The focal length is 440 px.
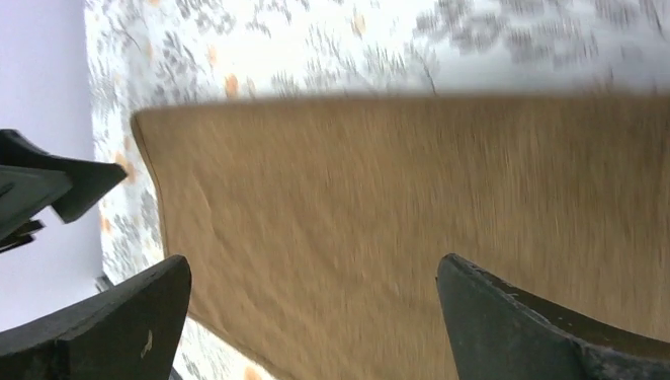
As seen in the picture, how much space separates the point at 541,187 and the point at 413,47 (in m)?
0.10

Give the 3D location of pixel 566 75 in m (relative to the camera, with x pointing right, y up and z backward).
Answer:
(0.092, 0.046, -0.180)

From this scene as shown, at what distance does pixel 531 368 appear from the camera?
84mm

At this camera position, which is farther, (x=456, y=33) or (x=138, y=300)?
(x=456, y=33)

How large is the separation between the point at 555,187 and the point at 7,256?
0.80m

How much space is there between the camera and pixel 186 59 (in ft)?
1.34

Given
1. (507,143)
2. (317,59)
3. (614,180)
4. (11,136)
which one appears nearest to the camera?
(614,180)

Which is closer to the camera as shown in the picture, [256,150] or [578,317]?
[578,317]

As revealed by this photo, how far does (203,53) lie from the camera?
38.3 centimetres

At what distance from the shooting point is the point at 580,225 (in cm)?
18.2

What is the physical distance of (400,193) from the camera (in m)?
0.25

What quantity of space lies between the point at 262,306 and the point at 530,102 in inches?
10.65

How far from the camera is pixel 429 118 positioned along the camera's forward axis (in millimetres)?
227

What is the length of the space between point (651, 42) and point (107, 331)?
0.629 feet

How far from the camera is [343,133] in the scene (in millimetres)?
273

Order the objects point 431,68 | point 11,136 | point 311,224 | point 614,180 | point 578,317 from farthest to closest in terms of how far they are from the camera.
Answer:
point 11,136, point 311,224, point 431,68, point 614,180, point 578,317

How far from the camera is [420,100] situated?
22.9 cm

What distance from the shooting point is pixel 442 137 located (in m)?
0.22

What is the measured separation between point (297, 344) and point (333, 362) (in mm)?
43

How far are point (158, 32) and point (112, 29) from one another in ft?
0.47

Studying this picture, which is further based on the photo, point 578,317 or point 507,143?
point 507,143

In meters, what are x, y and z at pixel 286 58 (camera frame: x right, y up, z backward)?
(-0.033, 0.090, -0.303)

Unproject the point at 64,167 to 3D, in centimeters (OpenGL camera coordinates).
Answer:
(-24.1, 2.0, -37.7)
